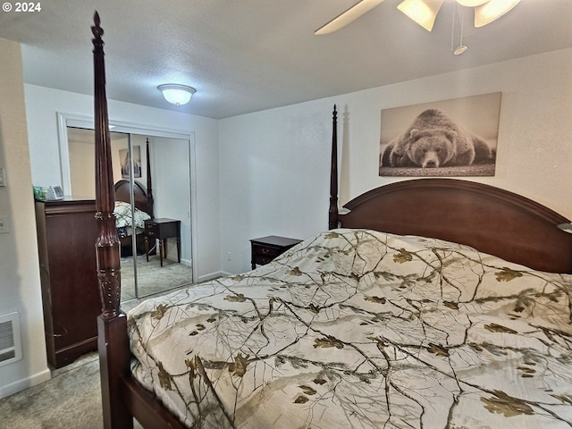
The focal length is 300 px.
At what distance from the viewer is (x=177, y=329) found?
4.64 feet

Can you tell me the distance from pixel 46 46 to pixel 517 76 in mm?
3208

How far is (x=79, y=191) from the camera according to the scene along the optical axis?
3051 millimetres

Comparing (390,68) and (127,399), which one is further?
(390,68)

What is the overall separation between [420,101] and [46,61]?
9.55ft

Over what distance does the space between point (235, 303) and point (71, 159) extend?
2486mm

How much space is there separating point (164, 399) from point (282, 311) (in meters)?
0.67

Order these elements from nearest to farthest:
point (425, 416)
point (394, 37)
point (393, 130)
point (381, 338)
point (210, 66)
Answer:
point (425, 416), point (381, 338), point (394, 37), point (210, 66), point (393, 130)

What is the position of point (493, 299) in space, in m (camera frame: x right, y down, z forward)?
(1.26, 0.52, 1.80)

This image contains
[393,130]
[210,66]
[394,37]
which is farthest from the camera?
[393,130]

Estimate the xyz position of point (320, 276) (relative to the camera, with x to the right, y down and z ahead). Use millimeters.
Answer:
(257, 464, 2217)

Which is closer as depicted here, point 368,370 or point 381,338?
point 368,370

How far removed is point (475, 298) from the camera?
72.4 inches

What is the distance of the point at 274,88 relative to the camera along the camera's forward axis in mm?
2768

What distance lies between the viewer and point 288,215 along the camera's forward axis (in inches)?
141

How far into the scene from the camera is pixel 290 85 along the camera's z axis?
8.81 ft

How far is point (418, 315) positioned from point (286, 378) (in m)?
0.94

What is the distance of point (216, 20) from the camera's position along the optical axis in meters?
1.61

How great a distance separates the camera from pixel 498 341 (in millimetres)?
1399

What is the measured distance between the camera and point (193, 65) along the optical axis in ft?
7.25

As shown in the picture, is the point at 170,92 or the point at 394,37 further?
the point at 170,92

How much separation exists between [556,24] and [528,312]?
1611 millimetres

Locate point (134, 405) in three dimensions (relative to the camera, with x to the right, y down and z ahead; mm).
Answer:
(-725, 913, 1419)
